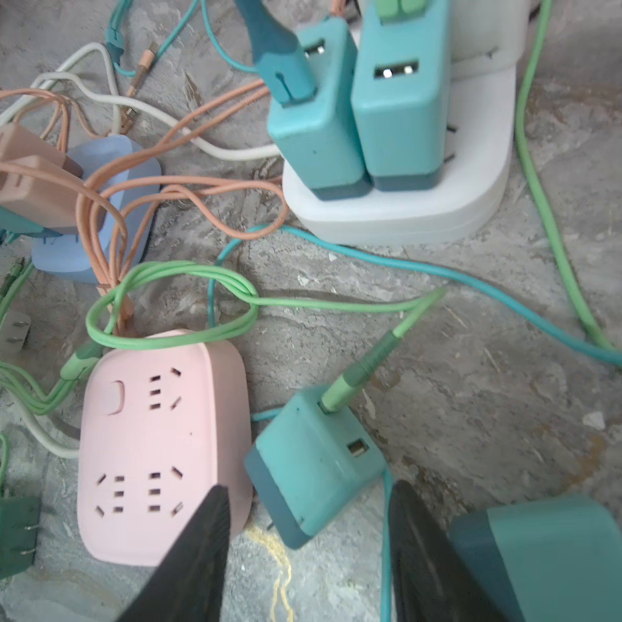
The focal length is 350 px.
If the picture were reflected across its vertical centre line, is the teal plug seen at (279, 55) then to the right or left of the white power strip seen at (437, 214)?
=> Right.
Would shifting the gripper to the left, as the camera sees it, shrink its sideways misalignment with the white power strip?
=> No.
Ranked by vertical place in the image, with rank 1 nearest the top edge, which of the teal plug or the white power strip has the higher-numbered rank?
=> The white power strip.
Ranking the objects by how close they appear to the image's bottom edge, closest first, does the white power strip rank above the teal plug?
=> Yes.
